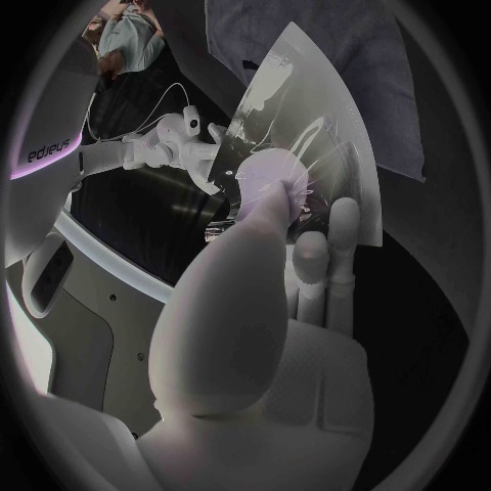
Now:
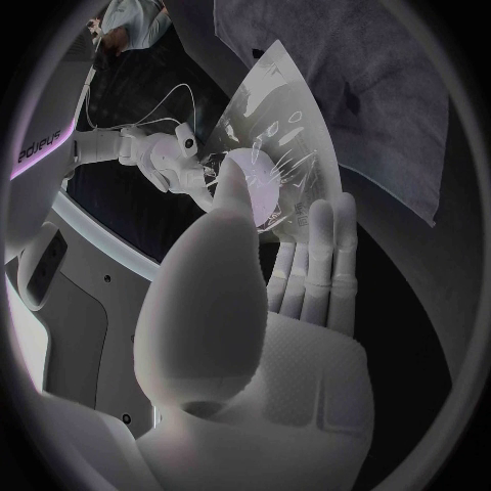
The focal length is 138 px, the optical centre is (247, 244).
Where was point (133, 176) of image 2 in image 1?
[136, 196]
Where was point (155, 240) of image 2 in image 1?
[160, 259]
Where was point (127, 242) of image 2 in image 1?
[132, 262]
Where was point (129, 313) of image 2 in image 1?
[135, 332]
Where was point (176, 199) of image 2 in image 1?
[179, 217]
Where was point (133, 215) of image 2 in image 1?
[137, 234]
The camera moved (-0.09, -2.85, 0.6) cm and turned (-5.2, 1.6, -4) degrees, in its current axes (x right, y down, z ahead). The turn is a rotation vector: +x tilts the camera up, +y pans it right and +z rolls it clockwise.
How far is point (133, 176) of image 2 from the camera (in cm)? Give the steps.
Same point in image 1: (136, 196)
Lens distortion: too large to triangulate
Depth by eye ≈ 99.0 cm
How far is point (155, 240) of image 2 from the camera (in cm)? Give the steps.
Same point in image 1: (160, 259)
Lens distortion: too large to triangulate
Depth by eye ≈ 138.1 cm
